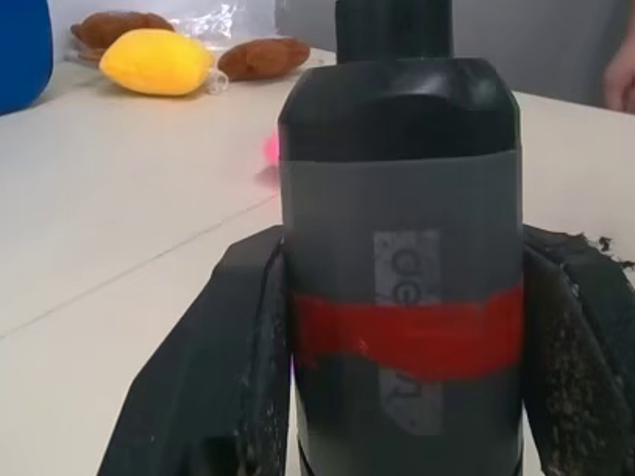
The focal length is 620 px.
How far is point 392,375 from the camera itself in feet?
0.253

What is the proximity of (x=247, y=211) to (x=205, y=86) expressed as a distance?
285mm

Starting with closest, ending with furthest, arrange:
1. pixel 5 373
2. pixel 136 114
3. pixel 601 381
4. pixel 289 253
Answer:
pixel 601 381, pixel 289 253, pixel 5 373, pixel 136 114

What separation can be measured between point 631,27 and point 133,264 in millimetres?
705

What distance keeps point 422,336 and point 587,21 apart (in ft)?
2.727

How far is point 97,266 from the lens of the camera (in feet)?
0.996

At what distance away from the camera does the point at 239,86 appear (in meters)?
0.620

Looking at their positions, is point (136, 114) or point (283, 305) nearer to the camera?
point (283, 305)

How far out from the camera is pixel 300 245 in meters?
0.081

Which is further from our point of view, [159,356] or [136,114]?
[136,114]

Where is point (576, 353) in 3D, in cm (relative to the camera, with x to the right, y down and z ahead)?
(2.9, 1.3, 6.8)

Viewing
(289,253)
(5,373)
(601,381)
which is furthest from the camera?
(5,373)

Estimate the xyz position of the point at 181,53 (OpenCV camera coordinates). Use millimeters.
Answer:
(-123, -168, 555)

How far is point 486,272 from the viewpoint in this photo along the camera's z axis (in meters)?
0.075

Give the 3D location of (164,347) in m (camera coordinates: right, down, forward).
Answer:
(-0.017, 0.012, 0.070)

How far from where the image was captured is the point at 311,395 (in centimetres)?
8.6

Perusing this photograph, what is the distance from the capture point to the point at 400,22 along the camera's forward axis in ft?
0.249

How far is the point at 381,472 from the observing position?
0.267ft

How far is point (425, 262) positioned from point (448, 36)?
0.031 meters

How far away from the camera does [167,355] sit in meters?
0.069

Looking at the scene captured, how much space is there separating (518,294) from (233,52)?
58.7cm

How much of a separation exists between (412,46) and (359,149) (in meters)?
0.016
